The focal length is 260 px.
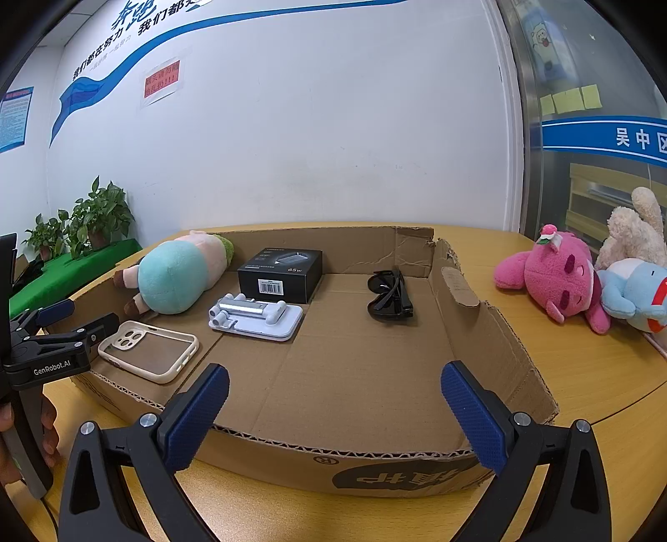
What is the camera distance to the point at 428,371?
0.716 ft

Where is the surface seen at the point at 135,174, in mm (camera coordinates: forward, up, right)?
(833, 533, -923)

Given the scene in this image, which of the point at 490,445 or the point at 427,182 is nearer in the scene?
the point at 490,445

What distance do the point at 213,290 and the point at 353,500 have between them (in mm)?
354

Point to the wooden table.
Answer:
(605, 367)

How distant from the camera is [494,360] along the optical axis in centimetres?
15.6

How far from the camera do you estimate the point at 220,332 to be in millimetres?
284

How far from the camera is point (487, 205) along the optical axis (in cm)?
75.1

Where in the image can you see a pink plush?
(555, 279)

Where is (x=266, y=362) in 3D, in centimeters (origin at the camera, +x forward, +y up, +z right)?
(23.9, -7.2, -6.7)

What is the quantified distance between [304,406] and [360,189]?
2.448 ft

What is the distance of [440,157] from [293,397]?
0.825 metres

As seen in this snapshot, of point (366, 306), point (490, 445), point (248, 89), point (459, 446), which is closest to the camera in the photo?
point (490, 445)

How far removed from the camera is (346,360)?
9.42 inches

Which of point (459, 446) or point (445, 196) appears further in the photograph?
point (445, 196)

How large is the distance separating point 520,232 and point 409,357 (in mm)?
857

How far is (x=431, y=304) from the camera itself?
0.326m

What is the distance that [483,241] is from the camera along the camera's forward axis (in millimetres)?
634

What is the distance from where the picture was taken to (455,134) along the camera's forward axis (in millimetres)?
663
